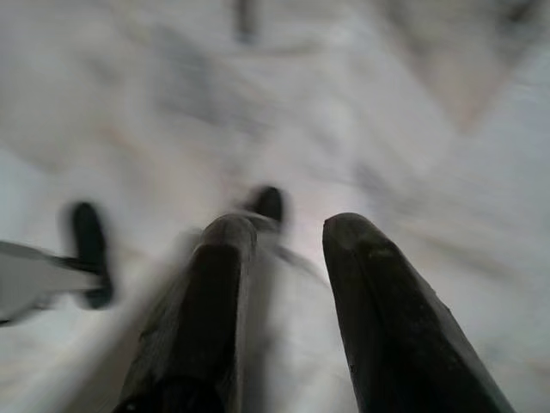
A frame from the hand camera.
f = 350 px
| true distance the spot at pixel column 398, row 254 to the spot at pixel column 287, row 132 | 55.8cm |
| camera depth of the spot at pixel column 322, row 193 | 61.9cm |
| the spot at pixel column 404, row 198 camera distance | 61.9cm |
